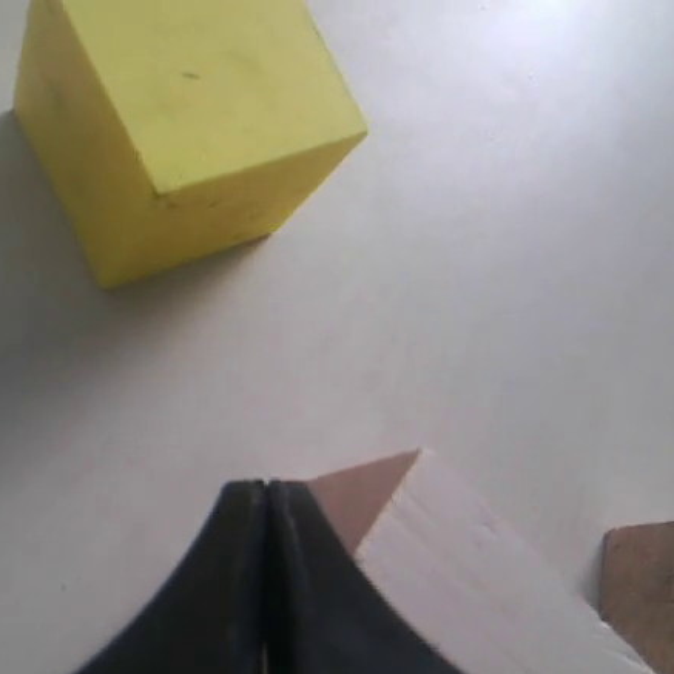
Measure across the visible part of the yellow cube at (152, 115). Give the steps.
Physical size ≈ 7.8 cm
Edges: (46, 168), (316, 35)
Size in the image = √((316 - 46)² + (168 - 35)²) = 301 px
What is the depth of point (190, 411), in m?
0.206
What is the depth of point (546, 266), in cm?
27.6
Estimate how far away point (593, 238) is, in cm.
29.0
